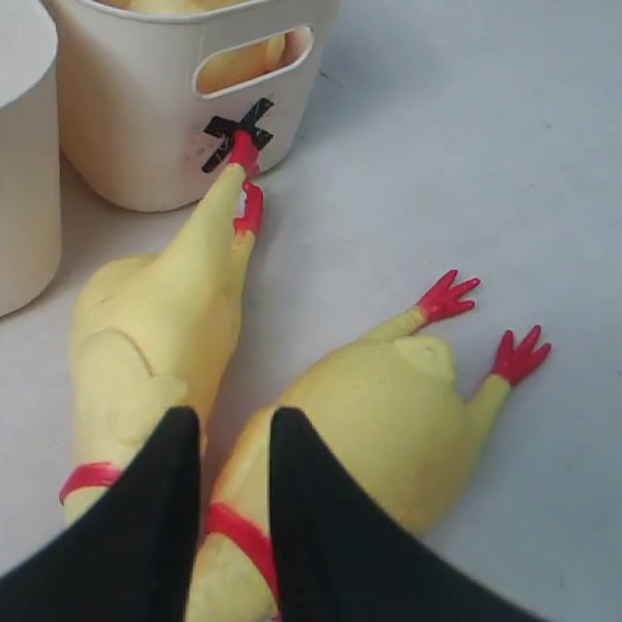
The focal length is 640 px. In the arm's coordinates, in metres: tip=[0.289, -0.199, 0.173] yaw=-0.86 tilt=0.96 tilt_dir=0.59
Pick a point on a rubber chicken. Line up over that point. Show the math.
Rubber chicken: at (156, 329)
Where the gripper would land: (157, 603)
Error right in the picture ≈ -0.013 m
Error up in the picture ≈ 0.088 m
Picture right, in the arm's axes = (cos(yaw), sin(yaw)) = (cos(-0.86), sin(-0.86)) = (0.652, -0.758)
Picture up, in the arm's axes = (-sin(yaw), cos(yaw)) = (0.758, 0.652)
Move = error right × picture right + error up × picture up = -0.013 × (0.652, -0.758) + 0.088 × (0.758, 0.652) = (0.058, 0.067) m
New position = tip + move = (0.289, -0.199) + (0.058, 0.067) = (0.347, -0.132) m
Length of the move = √(0.058² + 0.067²) = 0.089 m
Lined up to begin with (within 0.02 m)? 0.089 ≥ 0.02, so no
